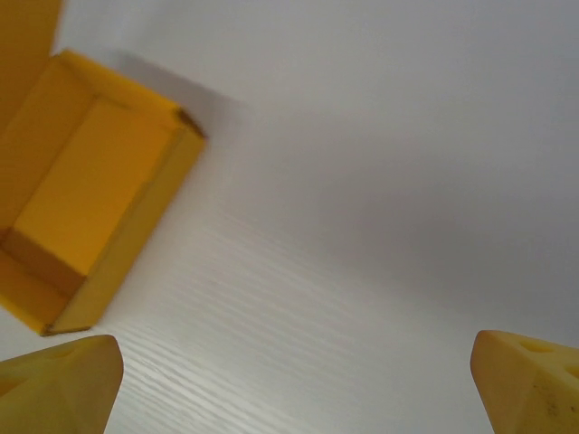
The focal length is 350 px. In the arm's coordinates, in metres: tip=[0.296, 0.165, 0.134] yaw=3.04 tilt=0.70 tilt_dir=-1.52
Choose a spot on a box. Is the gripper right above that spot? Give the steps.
Box: at (99, 151)
Going straight down, the gripper lands at: (320, 322)
Error right in the picture ≈ -0.155 m
Error up in the picture ≈ 0.118 m
Picture right, in the arm's axes = (cos(yaw), sin(yaw)) = (cos(3.04), sin(3.04)) = (-0.995, 0.101)
Picture up, in the arm's axes = (-sin(yaw), cos(yaw)) = (-0.101, -0.995)
Move = error right × picture right + error up × picture up = -0.155 × (-0.995, 0.101) + 0.118 × (-0.101, -0.995) = (0.142, -0.133) m
Target = tip + move = (0.296, 0.165) + (0.142, -0.133) = (0.438, 0.032) m
Distance to move = √(0.142² + (-0.133)²) = 0.195 m
Lined up (within 0.02 m)? 0.195 ≥ 0.02, so no
